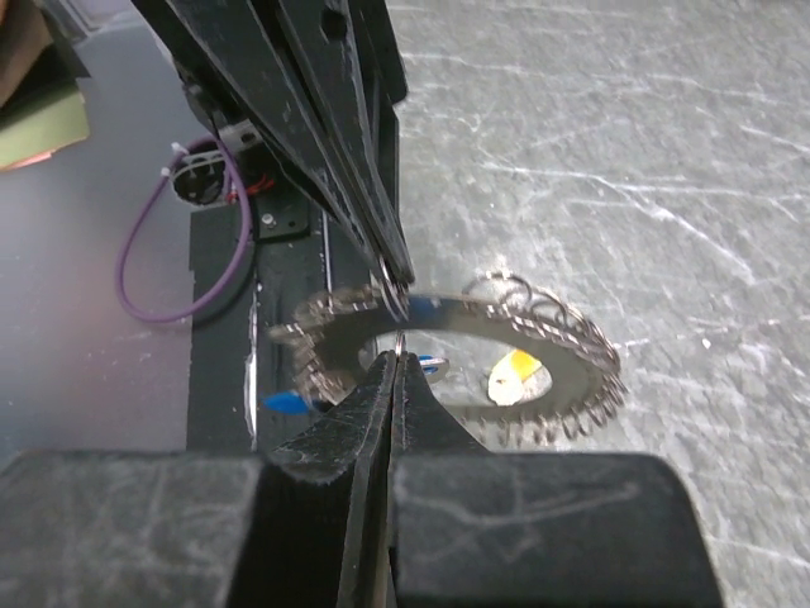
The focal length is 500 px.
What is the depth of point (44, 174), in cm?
52.2
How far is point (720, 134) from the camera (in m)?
0.46
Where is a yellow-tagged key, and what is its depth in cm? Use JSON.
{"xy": [513, 370], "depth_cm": 38.5}
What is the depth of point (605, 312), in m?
0.40
